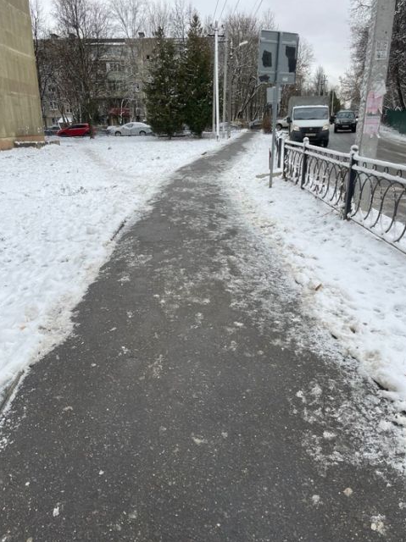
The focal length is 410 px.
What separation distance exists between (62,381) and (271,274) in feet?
10.0

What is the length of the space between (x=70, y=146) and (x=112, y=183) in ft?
66.8

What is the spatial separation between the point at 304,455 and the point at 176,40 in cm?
5171

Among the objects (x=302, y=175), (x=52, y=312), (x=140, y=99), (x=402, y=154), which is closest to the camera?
(x=52, y=312)

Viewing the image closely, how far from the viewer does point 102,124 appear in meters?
64.6

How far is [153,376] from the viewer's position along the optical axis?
3.28 metres

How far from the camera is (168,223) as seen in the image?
789cm

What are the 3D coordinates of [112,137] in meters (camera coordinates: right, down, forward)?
(-9.10, -13.39, 41.02)

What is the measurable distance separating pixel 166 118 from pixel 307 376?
33698 millimetres

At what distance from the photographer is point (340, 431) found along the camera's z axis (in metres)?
2.69

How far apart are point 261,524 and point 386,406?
4.38ft

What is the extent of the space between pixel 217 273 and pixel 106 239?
2306mm

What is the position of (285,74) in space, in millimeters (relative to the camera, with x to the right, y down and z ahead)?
(1906, -4551, 9475)

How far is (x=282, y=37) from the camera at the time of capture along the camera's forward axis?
9219 millimetres

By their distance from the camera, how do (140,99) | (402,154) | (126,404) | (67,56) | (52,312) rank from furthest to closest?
1. (140,99)
2. (67,56)
3. (402,154)
4. (52,312)
5. (126,404)

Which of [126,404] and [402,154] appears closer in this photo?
[126,404]

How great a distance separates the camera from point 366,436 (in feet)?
8.65

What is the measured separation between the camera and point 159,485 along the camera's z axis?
2297 mm

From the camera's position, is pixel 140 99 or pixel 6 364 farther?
pixel 140 99

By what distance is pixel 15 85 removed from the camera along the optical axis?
76.1 ft

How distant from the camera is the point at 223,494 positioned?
2237mm

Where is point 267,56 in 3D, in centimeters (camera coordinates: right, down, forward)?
(147, -492, 935)
